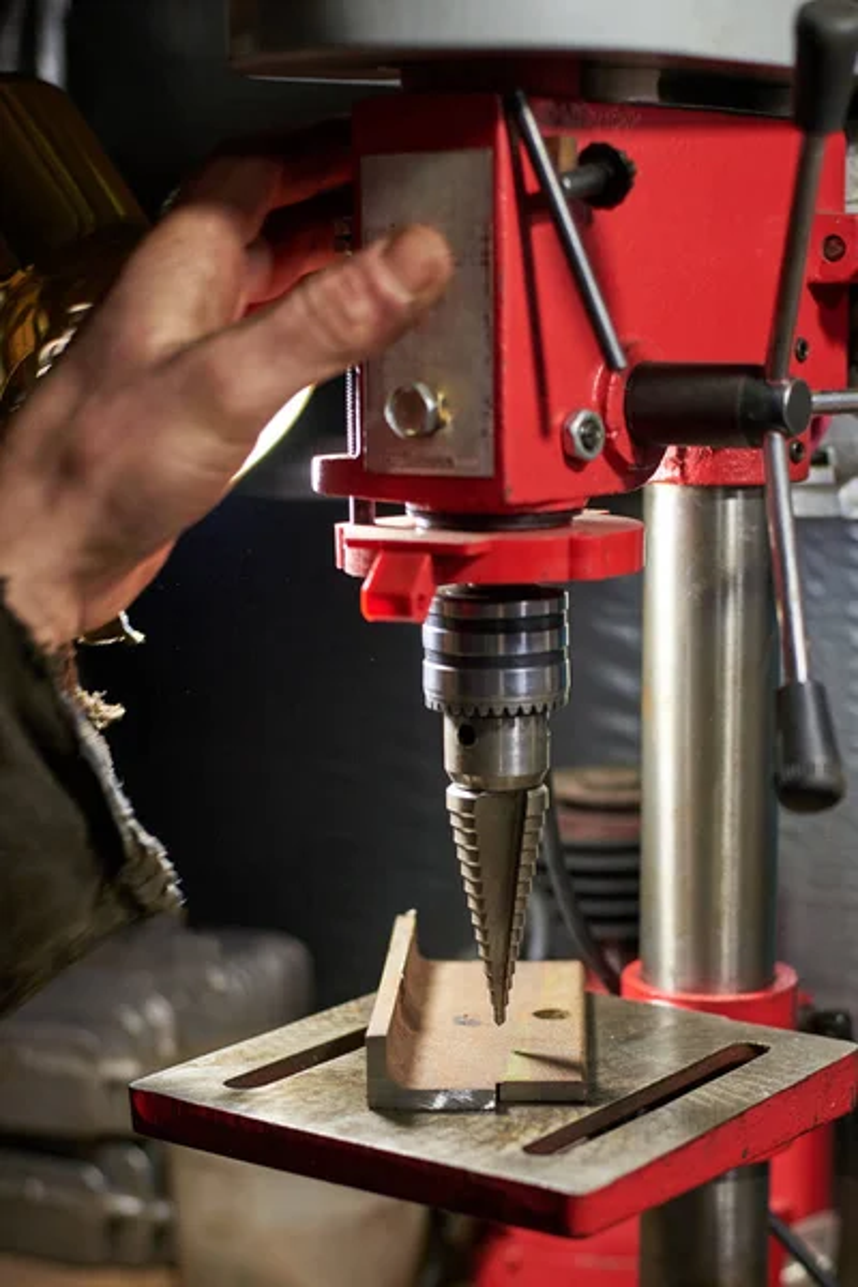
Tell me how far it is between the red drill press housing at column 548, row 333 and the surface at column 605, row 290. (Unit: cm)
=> 3.7 cm
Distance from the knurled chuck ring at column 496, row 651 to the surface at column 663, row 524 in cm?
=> 20.7 cm
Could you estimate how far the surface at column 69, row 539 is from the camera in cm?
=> 86.1 cm
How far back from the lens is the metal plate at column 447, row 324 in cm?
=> 86.3 cm
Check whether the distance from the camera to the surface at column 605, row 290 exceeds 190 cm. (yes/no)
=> no
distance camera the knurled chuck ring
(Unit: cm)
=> 89.2 cm
